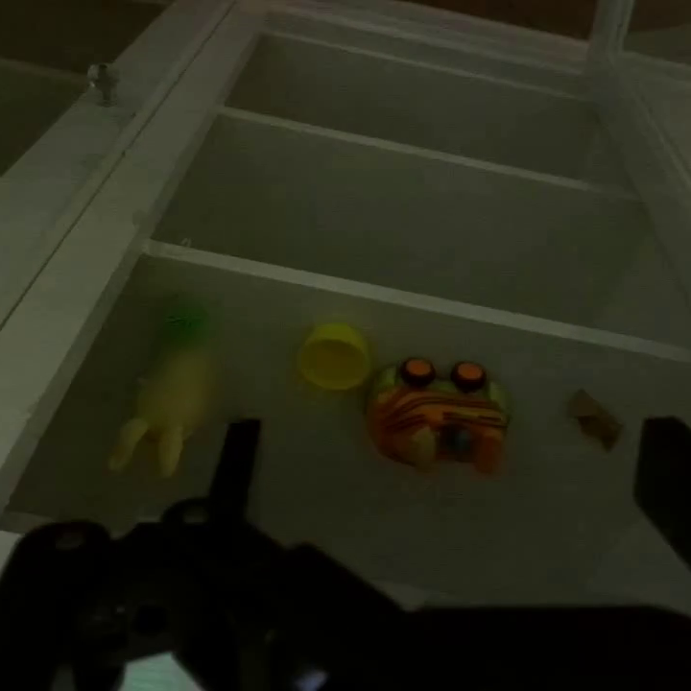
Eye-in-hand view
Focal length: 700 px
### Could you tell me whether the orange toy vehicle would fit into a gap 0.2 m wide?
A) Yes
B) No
A

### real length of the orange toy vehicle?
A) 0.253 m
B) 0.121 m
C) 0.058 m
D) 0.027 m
B

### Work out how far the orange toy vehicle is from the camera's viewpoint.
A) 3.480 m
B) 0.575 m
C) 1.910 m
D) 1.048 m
B

